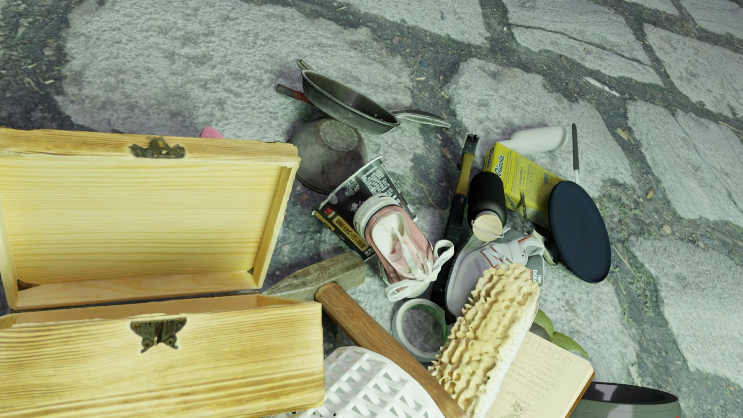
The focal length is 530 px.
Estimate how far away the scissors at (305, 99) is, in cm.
98.6
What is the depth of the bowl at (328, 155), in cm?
88.2
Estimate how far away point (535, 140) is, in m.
1.095
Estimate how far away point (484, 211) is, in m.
0.836
